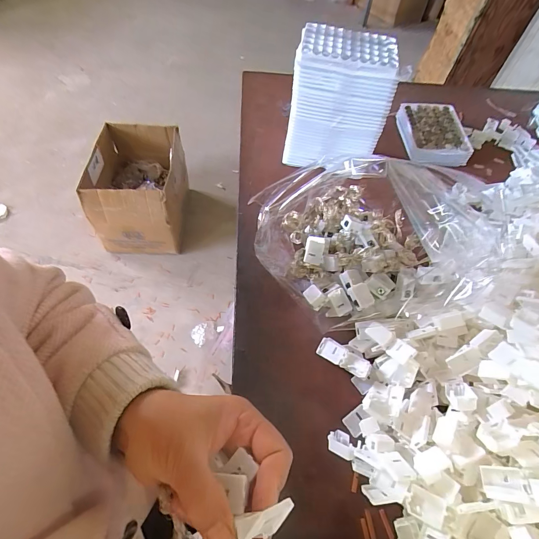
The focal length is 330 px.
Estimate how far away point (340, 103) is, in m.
0.431
